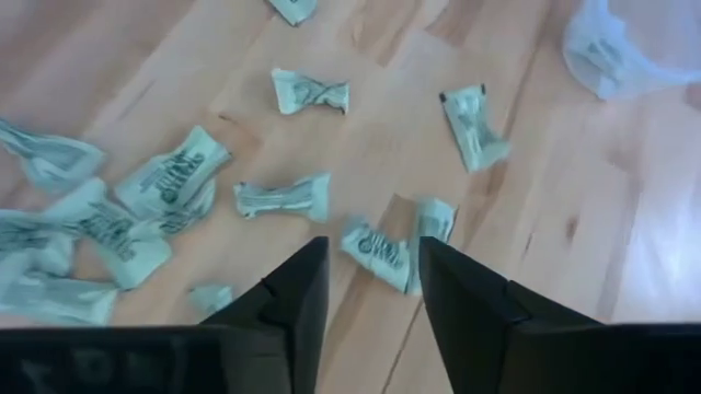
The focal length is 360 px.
Always grabbing the rightmost remaining item in view, which of the pale green packet at (302, 92) or the green-white packet at (61, 160) gets picked second?
Answer:
the green-white packet
Does the green-white packet at (61, 160) appear somewhere other than right of the photo's centre?
Answer:
yes
Were the photo printed and hung upside down on a wall, which of the pale green packet at (302, 92) or the green-white packet at (61, 160) would be seen nearer the floor?
Answer:
the pale green packet
